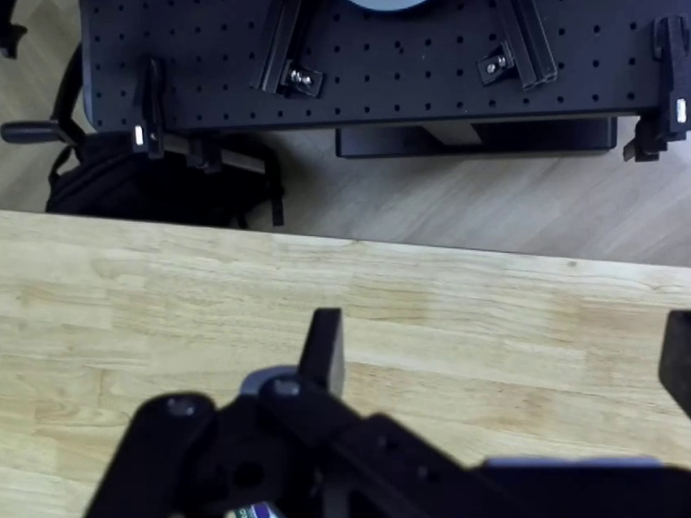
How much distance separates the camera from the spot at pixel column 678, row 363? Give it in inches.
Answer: 5.7in
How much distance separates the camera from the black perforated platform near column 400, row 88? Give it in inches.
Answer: 22.5in
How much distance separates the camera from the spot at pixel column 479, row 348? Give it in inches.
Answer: 24.7in
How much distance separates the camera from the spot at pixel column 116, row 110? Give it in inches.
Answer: 26.4in
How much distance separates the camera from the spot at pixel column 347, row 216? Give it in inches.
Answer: 57.3in
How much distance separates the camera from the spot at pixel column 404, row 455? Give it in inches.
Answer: 3.5in
